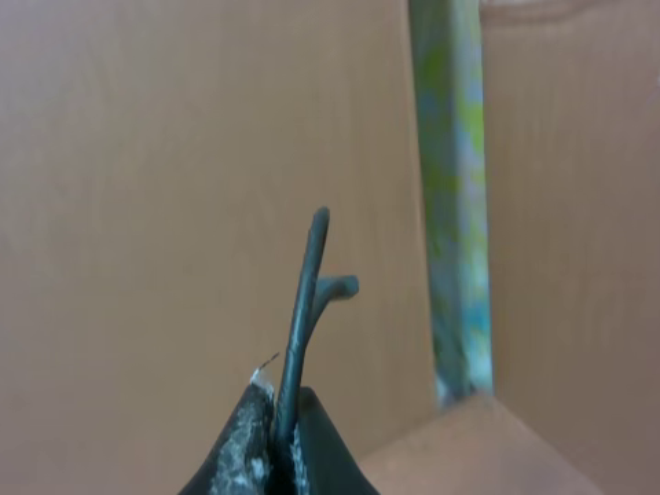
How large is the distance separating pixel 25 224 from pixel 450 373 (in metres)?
0.487

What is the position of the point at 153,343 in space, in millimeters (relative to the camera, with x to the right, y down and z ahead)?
(-151, 82, 369)

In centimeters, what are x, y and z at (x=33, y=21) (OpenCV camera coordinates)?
(-19.5, -14.9, 27.4)

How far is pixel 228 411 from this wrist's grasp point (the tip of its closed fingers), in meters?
0.370

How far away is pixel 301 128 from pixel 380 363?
27.4 centimetres

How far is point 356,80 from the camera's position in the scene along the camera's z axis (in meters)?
0.392

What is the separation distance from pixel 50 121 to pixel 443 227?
0.380m

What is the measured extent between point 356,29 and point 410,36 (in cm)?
5.8

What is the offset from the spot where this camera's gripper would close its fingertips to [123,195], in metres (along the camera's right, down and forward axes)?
(-0.149, -0.074, 0.233)

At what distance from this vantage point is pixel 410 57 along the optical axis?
0.412 meters

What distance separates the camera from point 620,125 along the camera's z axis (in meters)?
0.320

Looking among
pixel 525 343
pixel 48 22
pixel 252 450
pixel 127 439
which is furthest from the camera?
pixel 525 343

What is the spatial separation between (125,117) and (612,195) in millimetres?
360

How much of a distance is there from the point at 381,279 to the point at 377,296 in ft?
0.060

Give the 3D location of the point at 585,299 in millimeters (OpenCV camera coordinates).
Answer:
(212, 43, 390)

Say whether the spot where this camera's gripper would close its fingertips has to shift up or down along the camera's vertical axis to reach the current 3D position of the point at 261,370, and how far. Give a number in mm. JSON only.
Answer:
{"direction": "down", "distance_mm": 86}

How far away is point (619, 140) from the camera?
0.324m

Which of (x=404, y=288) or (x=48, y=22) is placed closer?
(x=48, y=22)

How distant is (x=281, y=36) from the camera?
13.79 inches

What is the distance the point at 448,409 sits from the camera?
568 mm

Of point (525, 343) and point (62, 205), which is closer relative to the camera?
point (62, 205)

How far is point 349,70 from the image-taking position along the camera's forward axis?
1.267 feet

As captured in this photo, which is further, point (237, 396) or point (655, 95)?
point (237, 396)

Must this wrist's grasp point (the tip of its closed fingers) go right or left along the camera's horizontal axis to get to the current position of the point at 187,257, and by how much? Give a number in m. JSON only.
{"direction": "left", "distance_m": 0.110}

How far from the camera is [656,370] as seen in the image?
0.354 m

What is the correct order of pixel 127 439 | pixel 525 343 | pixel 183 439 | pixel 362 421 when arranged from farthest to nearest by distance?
pixel 362 421, pixel 525 343, pixel 183 439, pixel 127 439

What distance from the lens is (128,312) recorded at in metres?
0.354
